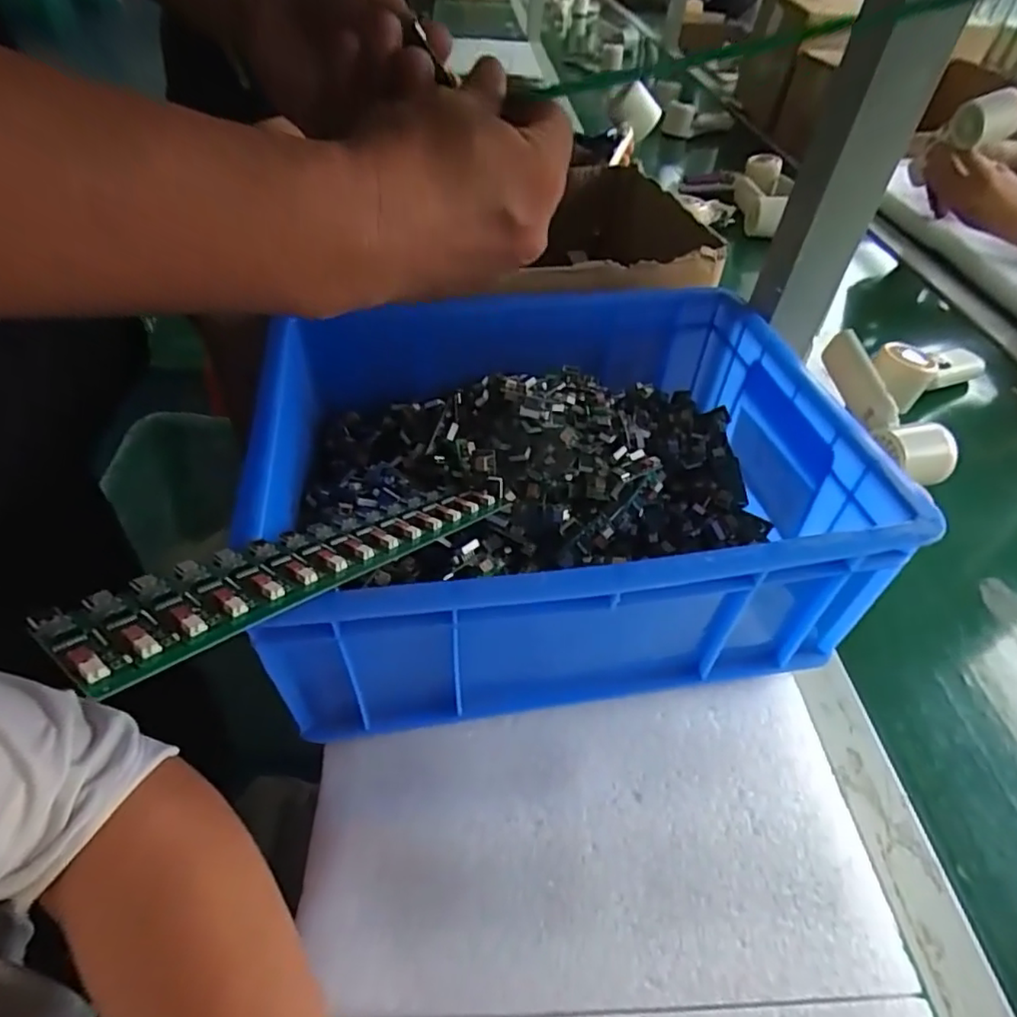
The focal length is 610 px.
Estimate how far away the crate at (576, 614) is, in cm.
39.4
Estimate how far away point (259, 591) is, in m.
0.268
